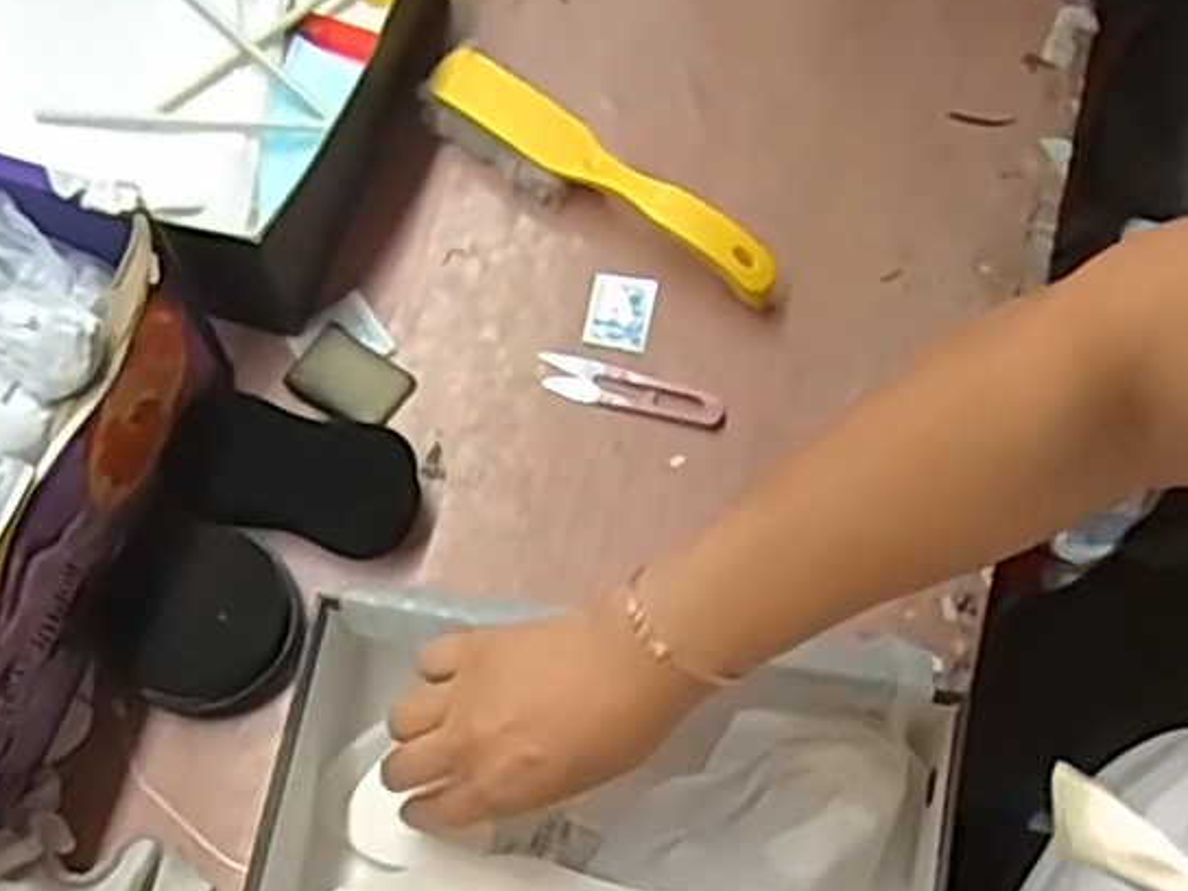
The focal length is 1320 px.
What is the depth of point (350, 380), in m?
0.721
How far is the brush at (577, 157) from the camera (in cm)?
74.2
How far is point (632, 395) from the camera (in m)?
0.728
